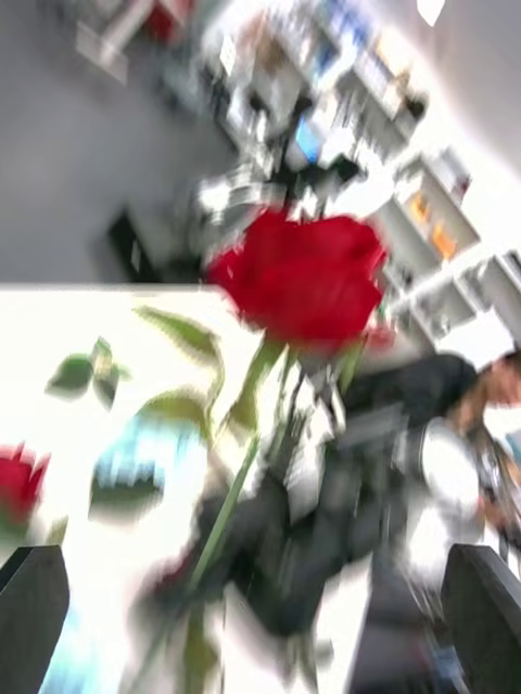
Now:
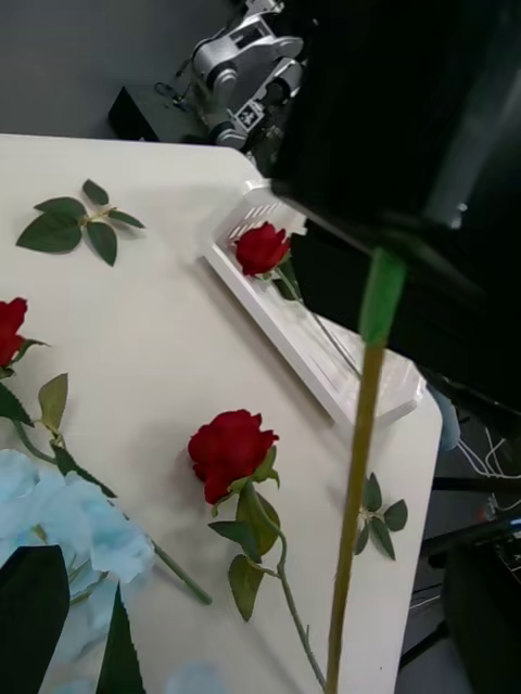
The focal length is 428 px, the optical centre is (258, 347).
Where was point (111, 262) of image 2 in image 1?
[109, 408]
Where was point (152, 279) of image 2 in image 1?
[139, 422]
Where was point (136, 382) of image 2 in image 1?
[116, 517]
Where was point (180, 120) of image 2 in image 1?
[171, 245]
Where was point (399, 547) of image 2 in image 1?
[323, 690]
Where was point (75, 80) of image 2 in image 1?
[84, 200]
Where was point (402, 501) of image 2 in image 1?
[329, 641]
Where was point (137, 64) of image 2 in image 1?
[140, 191]
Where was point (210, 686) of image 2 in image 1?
out of view
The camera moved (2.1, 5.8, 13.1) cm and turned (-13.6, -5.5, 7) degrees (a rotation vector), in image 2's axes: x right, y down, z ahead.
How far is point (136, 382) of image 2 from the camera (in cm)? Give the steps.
Same point in image 1: (116, 517)
Lens distortion: small
Without the rotation = (116, 517) rotated by (13.6, 5.5, -7) degrees = (182, 417)
Parallax in x = 182 - 136 = 46 px
Pixels from centre = 182 - 258 = -76 px
Depth = (focal length * move right - pixels from centre * move ahead) / parallax = (428 * 2.1 - (-76) * 13.1) / 46 = (898.8 - (-995.6)) / 46 = 1894.4 / 46 = 41.2 cm
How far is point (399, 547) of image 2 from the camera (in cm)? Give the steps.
Same point in image 1: (323, 690)
Lens distortion: too large to triangulate
Estimated depth ~ 55.8 cm
